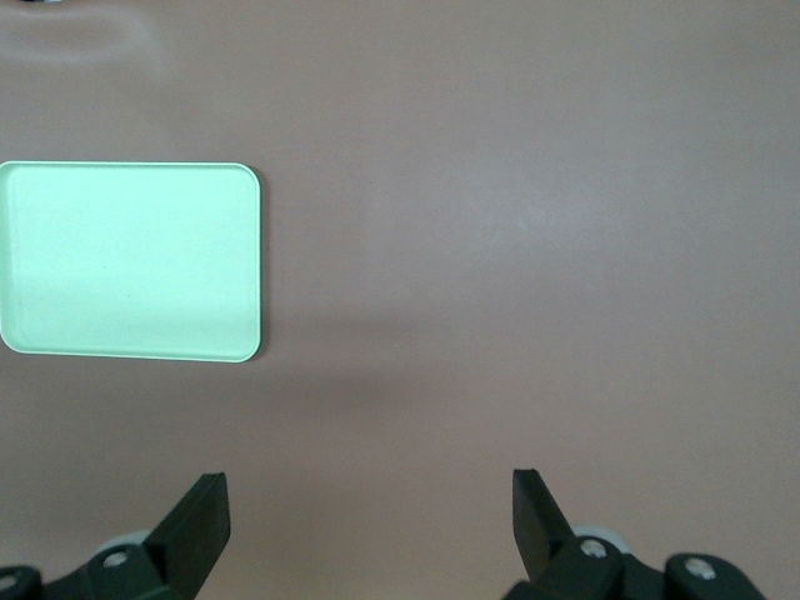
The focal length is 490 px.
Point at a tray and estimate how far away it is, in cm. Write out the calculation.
Location: (129, 259)
Endpoints: (128, 357), (130, 163)
Size in pixels = √((130 - 128)² + (357 - 163)²) = 194 px
Physical size ≈ 26.6 cm
Distance = focal length · physical size / size in pixels = 490 · 26.6 / 194 = 67.2 cm
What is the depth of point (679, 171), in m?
0.592
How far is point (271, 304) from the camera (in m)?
0.654
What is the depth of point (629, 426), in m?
0.630
